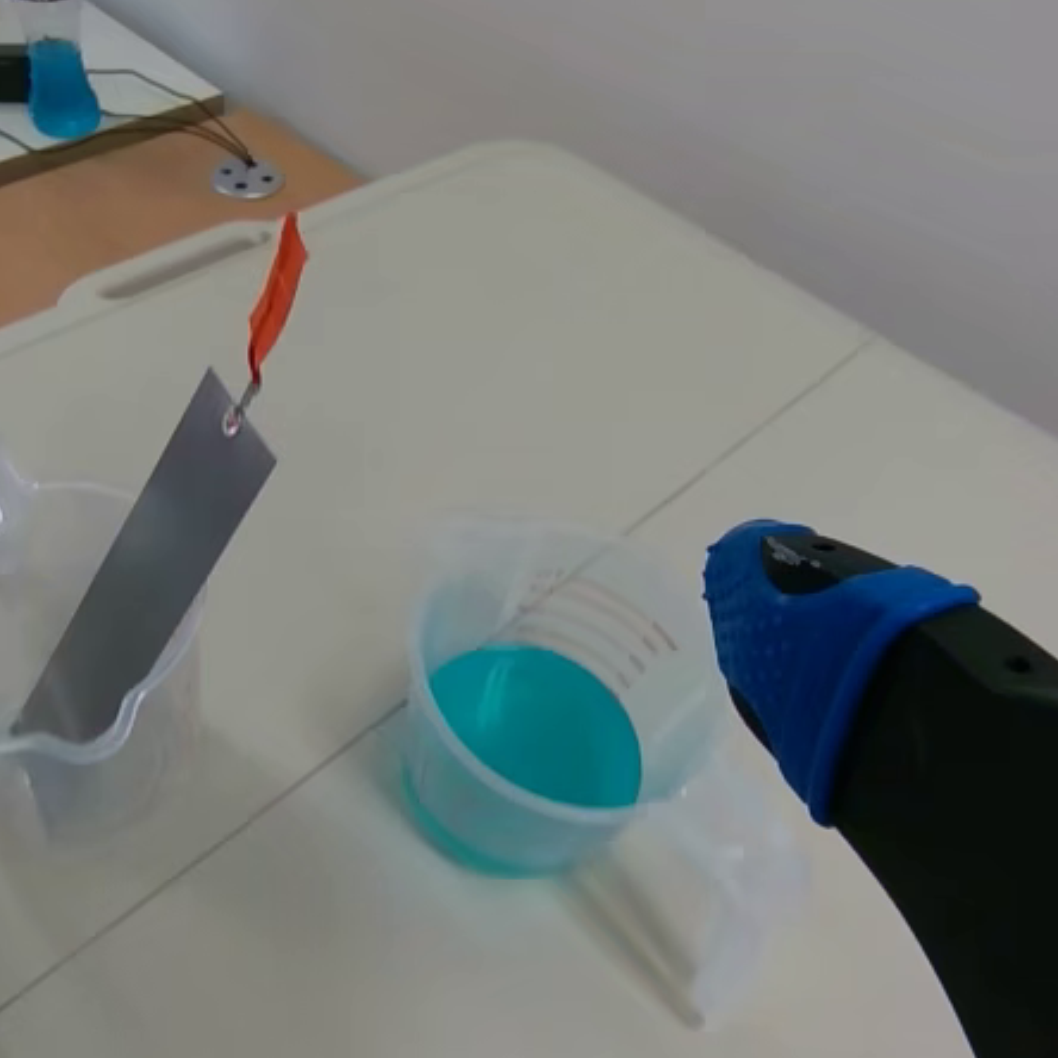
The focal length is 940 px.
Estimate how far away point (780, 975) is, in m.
0.294
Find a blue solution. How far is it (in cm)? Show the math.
Position in the image: (63, 106)
Opposite edges: (29, 88), (91, 88)
Size in the image = 91 - 29 = 62 px
Physical size ≈ 5.8 cm
Depth = focal length * physical size / size in the image = 940 * 5.8 / 62 = 87.9 cm
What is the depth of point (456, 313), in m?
0.489
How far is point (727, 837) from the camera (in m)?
0.251
